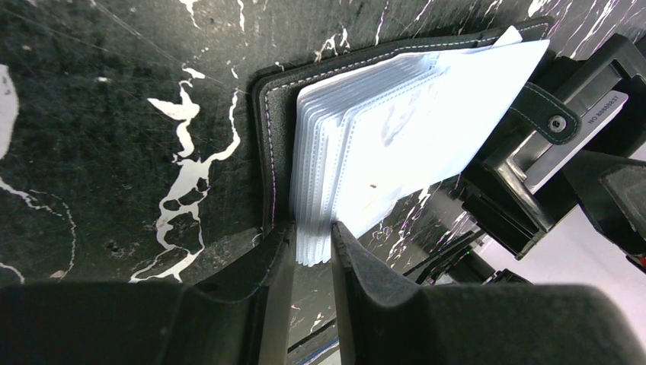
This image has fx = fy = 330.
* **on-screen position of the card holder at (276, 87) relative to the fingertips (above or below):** above
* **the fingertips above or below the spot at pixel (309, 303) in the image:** above
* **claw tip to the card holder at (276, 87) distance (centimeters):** 6.9
